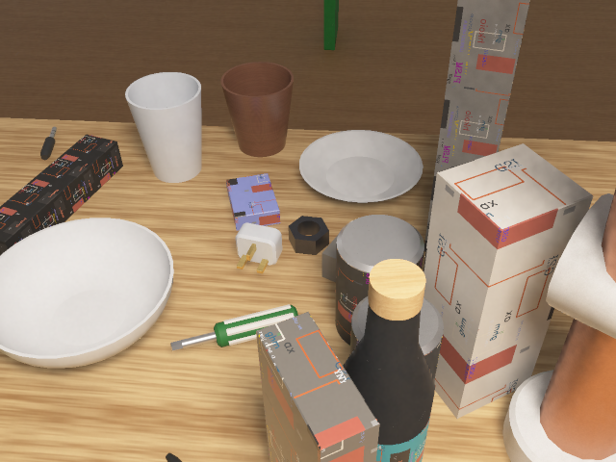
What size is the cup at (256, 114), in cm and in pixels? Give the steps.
Physical size ≈ 11.9 cm
Opposite edges: (256, 62), (256, 156)
Size in pixels = 156 - 62 = 94 px
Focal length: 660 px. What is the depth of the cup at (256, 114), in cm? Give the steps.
Distance = focal length × physical size / size in pixels = 660 × 11.9 / 94 = 83.6 cm
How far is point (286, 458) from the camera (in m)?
0.432
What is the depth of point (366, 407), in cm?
35.5
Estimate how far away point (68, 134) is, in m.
0.884
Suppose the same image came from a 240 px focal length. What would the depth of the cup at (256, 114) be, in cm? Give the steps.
Distance = focal length × physical size / size in pixels = 240 × 11.9 / 94 = 30.4 cm
